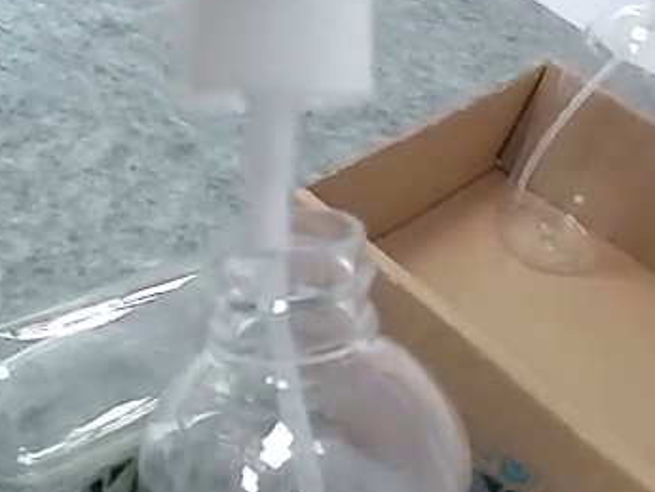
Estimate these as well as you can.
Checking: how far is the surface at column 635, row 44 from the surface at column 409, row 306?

roughly 5.6 inches

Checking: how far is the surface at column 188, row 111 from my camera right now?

roughly 13.9 inches

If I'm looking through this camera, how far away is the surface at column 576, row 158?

roughly 13.4 inches

